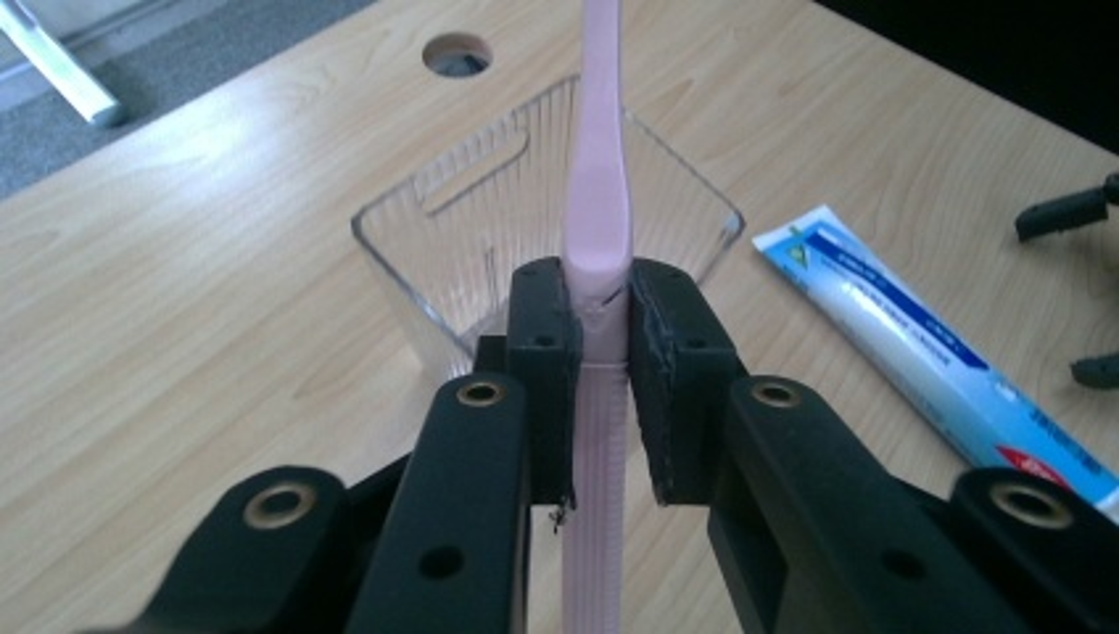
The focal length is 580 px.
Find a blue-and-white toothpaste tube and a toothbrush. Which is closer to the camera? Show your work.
Blue-and-white toothpaste tube: pixel (993, 423), depth ≈ 25.7 cm
Toothbrush: pixel (595, 220), depth ≈ 9.9 cm
Comparison: 9.9 < 25.7
Closer: toothbrush
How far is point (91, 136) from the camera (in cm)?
109.7
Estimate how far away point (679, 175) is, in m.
0.221
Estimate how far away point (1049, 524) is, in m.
0.057
